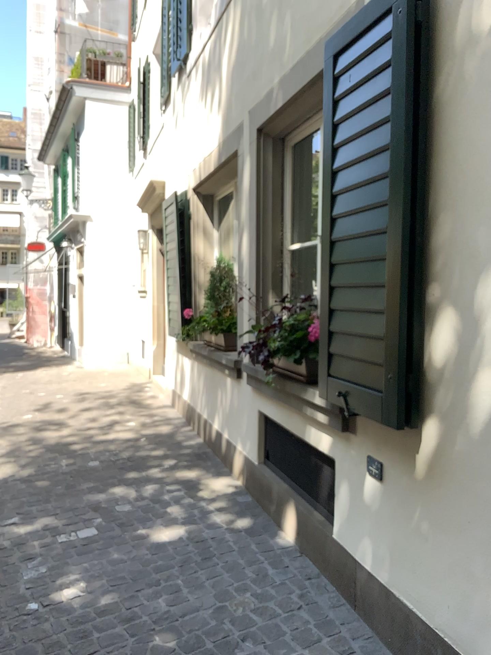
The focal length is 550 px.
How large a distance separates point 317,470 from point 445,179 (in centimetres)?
157

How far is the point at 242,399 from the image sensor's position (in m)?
3.87

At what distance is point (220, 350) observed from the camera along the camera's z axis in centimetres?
448

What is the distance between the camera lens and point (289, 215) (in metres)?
3.59

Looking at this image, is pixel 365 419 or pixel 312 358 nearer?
pixel 365 419

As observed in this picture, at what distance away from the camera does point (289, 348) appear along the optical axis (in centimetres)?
289

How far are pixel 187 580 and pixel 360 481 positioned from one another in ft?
3.29

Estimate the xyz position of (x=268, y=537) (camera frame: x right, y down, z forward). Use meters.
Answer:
(0.12, 1.19, 3.10)

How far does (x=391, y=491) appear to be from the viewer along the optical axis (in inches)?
82.7

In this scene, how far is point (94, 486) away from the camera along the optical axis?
3967 millimetres

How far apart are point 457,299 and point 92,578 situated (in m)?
2.16

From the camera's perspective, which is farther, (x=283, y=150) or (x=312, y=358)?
(x=283, y=150)

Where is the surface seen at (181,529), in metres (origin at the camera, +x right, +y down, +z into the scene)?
(-0.38, 1.19, 3.22)

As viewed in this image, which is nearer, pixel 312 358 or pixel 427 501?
pixel 427 501

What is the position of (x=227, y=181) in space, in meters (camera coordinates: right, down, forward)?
(-0.16, -1.23, 4.72)

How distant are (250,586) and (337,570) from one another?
42cm

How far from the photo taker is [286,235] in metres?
3.58

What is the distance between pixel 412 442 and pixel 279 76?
2135 millimetres

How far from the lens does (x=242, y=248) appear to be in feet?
12.2

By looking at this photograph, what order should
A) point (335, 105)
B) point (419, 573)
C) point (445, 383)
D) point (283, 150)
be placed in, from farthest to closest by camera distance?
point (283, 150) → point (335, 105) → point (419, 573) → point (445, 383)

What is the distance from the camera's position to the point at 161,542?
3.06 metres

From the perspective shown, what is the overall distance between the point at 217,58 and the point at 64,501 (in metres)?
3.54

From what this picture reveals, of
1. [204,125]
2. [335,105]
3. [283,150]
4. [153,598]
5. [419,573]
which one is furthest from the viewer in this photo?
[204,125]
